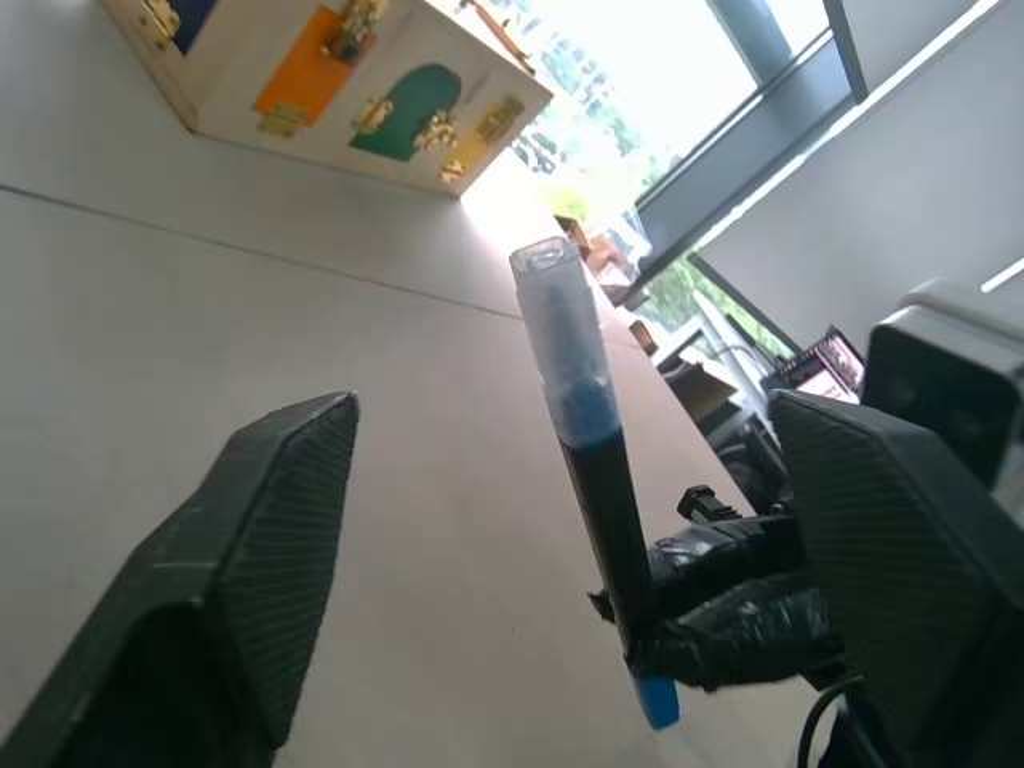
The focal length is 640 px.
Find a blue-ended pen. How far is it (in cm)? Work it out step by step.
Position in the image: (556, 300)
Opposite edges: (563, 451), (623, 435)
Size in pixels = sqrt((623 - 563)^2 + (451 - 435)^2) = 62 px
Actual size: about 1.1 cm
Depth = focal length * actual size / size in pixels = 640 * 1.1 / 62 = 11.4 cm
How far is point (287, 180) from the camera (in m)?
0.372
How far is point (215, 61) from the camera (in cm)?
31.3
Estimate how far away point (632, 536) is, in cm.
12.9
